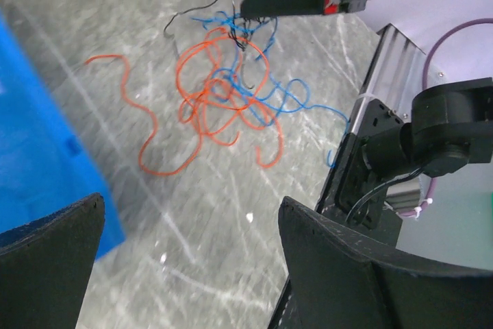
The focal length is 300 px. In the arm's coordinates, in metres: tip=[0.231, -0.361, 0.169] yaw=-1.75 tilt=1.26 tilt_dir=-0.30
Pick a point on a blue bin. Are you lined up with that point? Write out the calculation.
Blue bin: at (5, 169)
Where the gripper would land, going straight down: (139, 234)
Error right in the image ≈ -0.122 m
Error up in the image ≈ 0.047 m
Image right, in the arm's axes = (cos(yaw), sin(yaw)) = (cos(-1.75), sin(-1.75)) = (-0.178, -0.984)
Image up, in the arm's axes = (-sin(yaw), cos(yaw)) = (0.984, -0.178)
Move = error right × image right + error up × image up = -0.122 × (-0.178, -0.984) + 0.047 × (0.984, -0.178) = (0.068, 0.112) m
New position = tip + move = (0.231, -0.361) + (0.068, 0.112) = (0.299, -0.249) m
Distance to move = √(0.068² + 0.112²) = 0.131 m
Lined up (within 0.02 m)? 0.131 ≥ 0.02, so no
